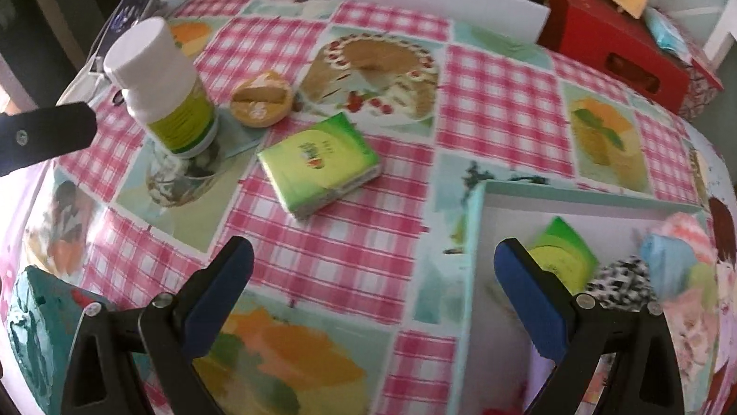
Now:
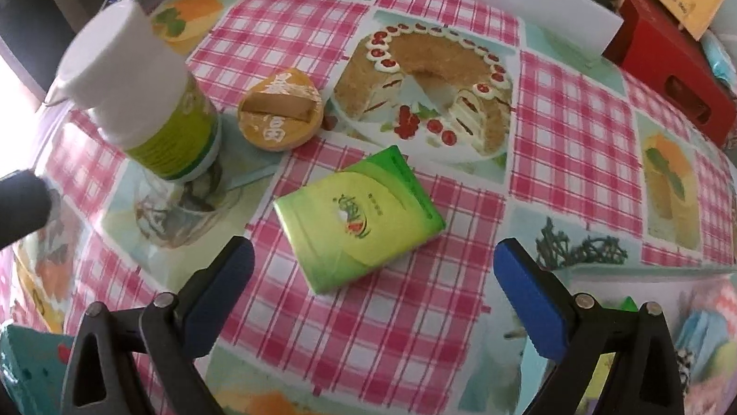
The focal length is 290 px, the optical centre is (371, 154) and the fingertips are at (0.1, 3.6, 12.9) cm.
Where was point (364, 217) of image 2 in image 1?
[320, 155]
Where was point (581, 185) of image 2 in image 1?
[505, 137]
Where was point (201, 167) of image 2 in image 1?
[203, 145]
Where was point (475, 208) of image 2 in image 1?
[409, 156]
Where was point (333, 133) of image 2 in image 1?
[301, 113]
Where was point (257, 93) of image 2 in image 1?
[244, 88]
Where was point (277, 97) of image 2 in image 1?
[258, 89]
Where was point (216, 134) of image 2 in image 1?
[215, 120]
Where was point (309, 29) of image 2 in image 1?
[281, 43]
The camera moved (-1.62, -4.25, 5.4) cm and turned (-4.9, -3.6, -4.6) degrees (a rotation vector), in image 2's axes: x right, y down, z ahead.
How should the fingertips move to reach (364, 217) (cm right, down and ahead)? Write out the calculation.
Match in image 1: (320, 155)
Lens distortion: small
With the camera's turn undone = (320, 155) rotated by (4.9, 3.6, 4.6) degrees = (340, 127)
Disparity in y = 127 - 217 = -90 px
Pixels from centre = 127 - 154 = -27 px
Depth = (focal length * move down - pixels from centre * move ahead) / disparity = (290 * (-4.25) - (-27) * 5.4) / (-90) = (-1232.5 - (-145.8)) / (-90) = -1086.7 / (-90) = 12.1 cm
Right of the camera = (x - centre x) * depth / focal length = (364 - 371) * 12.1 / 290 = -0.3 cm
Down from the camera = (y - centre y) * depth / focal length = (217 - 154) * 12.1 / 290 = 2.6 cm
Offset = (right, down, depth) - fingertips = (-0.3, 2.6, 12.1) - (0.1, 3.6, 12.9) = (-0.4, -1.0, -0.8) cm
Between the fingers? maybe
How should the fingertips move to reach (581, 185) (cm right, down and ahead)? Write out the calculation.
Match in image 1: (505, 137)
Lens distortion: too large to triangulate
Depth: about 15.1 cm
Right of the camera: about 13.6 cm
Down from the camera: about 2.0 cm
Offset = (right, down, depth) - fingertips = (13.6, 2.0, 15.1) - (0.1, 3.6, 12.9) = (13.5, -1.6, 2.2) cm
Between the fingers? no
